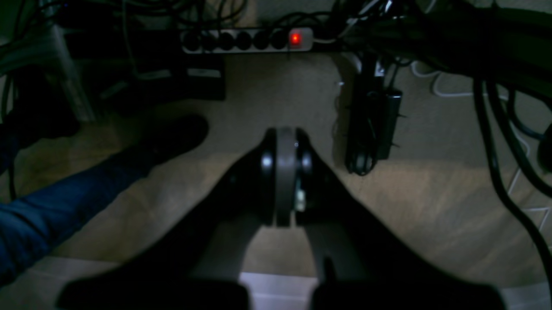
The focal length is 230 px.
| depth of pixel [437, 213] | 35.6 in. |
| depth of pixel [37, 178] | 38.7 in. |
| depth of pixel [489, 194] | 33.4 in. |
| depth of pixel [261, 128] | 31.1 in. |
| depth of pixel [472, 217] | 35.3 in. |
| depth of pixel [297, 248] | 40.2 in. |
